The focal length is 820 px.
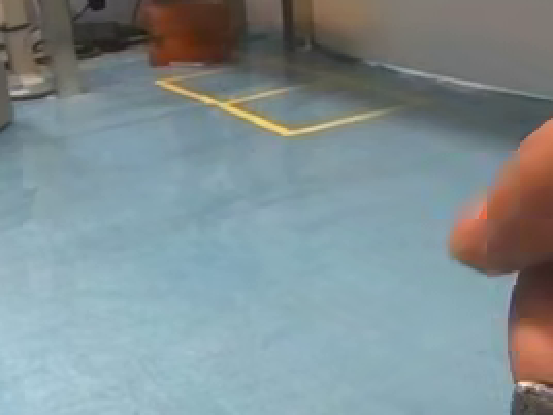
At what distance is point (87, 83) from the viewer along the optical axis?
1003 mm

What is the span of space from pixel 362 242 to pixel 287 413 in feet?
0.594

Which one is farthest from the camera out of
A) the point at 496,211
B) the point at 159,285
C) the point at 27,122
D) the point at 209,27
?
the point at 209,27

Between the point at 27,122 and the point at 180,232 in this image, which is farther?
the point at 27,122

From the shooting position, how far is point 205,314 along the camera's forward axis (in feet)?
1.366

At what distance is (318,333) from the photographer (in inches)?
15.52

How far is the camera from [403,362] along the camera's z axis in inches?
14.41

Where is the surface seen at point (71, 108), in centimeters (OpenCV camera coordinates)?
(-22.3, -10.8, 89.2)

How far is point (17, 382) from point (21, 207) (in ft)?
0.860

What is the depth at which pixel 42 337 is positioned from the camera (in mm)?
401

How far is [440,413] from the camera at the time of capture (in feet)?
1.077

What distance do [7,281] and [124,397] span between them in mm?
161

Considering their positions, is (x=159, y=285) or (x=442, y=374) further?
(x=159, y=285)

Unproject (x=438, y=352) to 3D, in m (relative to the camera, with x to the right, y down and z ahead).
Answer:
(0.072, 0.065, 0.373)

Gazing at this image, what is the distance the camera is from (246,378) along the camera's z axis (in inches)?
14.04

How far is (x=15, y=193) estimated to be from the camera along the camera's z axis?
0.632 meters

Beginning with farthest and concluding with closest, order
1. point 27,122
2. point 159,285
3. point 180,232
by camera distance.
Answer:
point 27,122, point 180,232, point 159,285

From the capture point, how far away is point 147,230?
53.4 centimetres

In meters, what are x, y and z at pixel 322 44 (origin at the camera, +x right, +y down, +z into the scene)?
(0.052, -0.191, 1.025)

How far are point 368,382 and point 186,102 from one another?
0.566m

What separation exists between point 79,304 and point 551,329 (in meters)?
0.329

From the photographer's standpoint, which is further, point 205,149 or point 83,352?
point 205,149

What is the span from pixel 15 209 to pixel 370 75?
449 millimetres
